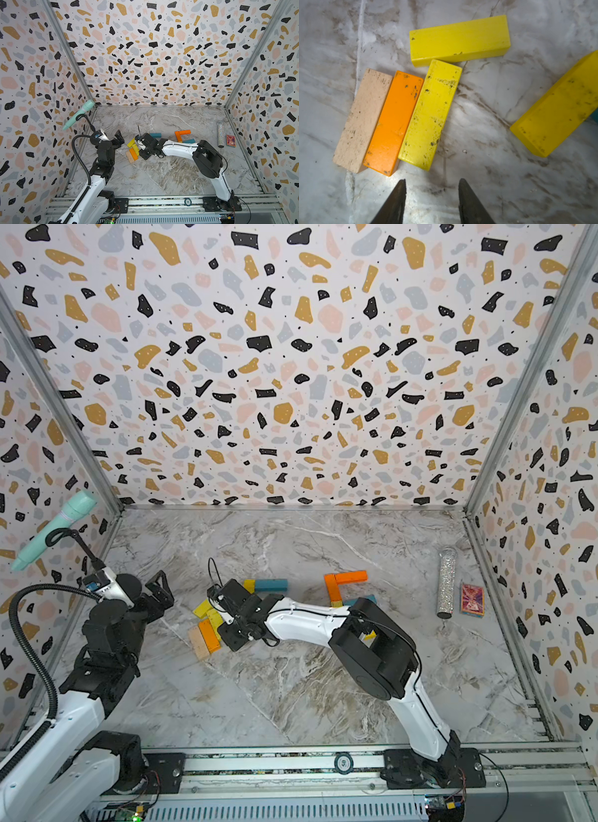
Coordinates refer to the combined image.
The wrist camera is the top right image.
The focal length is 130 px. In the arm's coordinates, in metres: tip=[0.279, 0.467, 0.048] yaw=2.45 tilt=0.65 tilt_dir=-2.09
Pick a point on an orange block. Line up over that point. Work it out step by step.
Orange block: at (393, 122)
Going straight down, the gripper lands at: (437, 176)
Error right in the image ≈ -0.039 m
Error up in the image ≈ 0.047 m
Image right, in the arm's axes = (cos(yaw), sin(yaw)) = (cos(2.45), sin(2.45)) = (-0.770, 0.638)
Image up, in the arm's axes = (-sin(yaw), cos(yaw)) = (-0.638, -0.770)
Move = error right × image right + error up × image up = -0.039 × (-0.770, 0.638) + 0.047 × (-0.638, -0.770) = (0.000, -0.061) m
New position = tip + move = (0.279, 0.467) + (0.000, -0.061) = (0.279, 0.406) m
Distance to move = √(0.000² + (-0.061)²) = 0.061 m
Lined up before moving (within 0.02 m)? 0.061 ≥ 0.02, so no
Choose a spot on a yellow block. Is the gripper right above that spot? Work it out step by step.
Yellow block: at (430, 114)
Going straight down, the gripper lands at: (437, 176)
Error right in the image ≈ -0.005 m
Error up in the image ≈ 0.053 m
Image right, in the arm's axes = (cos(yaw), sin(yaw)) = (cos(2.45), sin(2.45)) = (-0.770, 0.638)
Image up, in the arm's axes = (-sin(yaw), cos(yaw)) = (-0.638, -0.770)
Move = error right × image right + error up × image up = -0.005 × (-0.770, 0.638) + 0.053 × (-0.638, -0.770) = (-0.030, -0.044) m
New position = tip + move = (0.279, 0.467) + (-0.030, -0.044) = (0.249, 0.423) m
Distance to move = √((-0.030)² + (-0.044)²) = 0.053 m
Lined up (within 0.02 m)? 0.053 ≥ 0.02, so no
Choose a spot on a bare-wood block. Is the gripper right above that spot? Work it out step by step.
Bare-wood block: at (363, 120)
Going straight down, the gripper lands at: (437, 176)
Error right in the image ≈ -0.069 m
Error up in the image ≈ 0.048 m
Image right, in the arm's axes = (cos(yaw), sin(yaw)) = (cos(2.45), sin(2.45)) = (-0.770, 0.638)
Image up, in the arm's axes = (-sin(yaw), cos(yaw)) = (-0.638, -0.770)
Move = error right × image right + error up × image up = -0.069 × (-0.770, 0.638) + 0.048 × (-0.638, -0.770) = (0.023, -0.081) m
New position = tip + move = (0.279, 0.467) + (0.023, -0.081) = (0.302, 0.386) m
Distance to move = √(0.023² + (-0.081)²) = 0.084 m
Lined up (within 0.02 m)? 0.084 ≥ 0.02, so no
